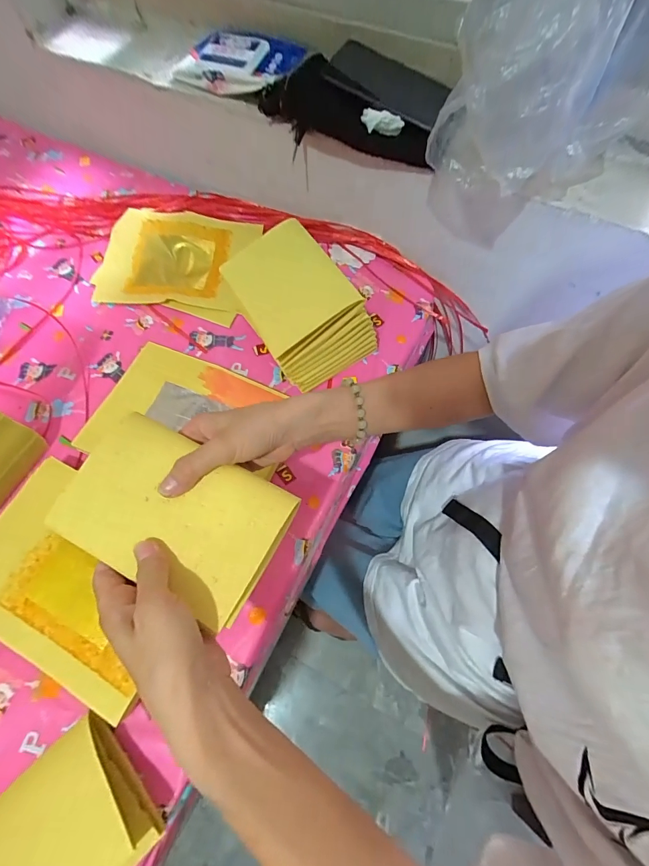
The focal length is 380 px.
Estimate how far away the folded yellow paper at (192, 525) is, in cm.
29.2
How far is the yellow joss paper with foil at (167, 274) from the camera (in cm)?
56.9
